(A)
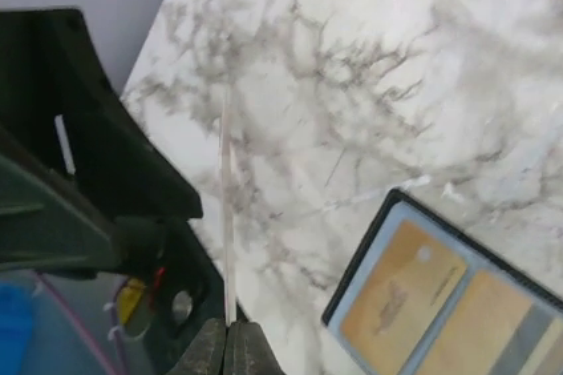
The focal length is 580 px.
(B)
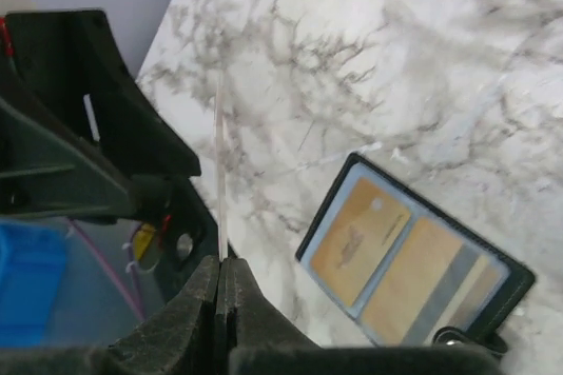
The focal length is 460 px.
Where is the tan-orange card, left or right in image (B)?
right
